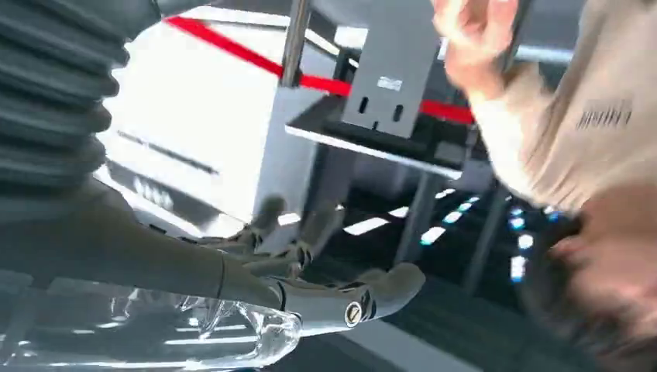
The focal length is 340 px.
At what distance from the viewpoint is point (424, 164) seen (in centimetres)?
90.9

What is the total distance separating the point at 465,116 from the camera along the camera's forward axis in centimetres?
120.4

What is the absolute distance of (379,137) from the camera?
0.962m

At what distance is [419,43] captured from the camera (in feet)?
3.037
